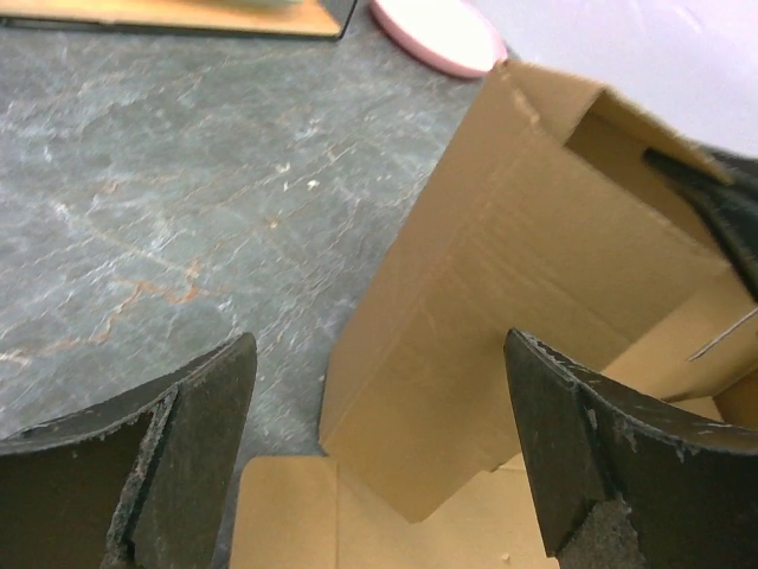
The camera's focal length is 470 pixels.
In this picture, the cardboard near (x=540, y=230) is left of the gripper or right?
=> right
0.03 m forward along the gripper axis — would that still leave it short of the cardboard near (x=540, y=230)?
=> No
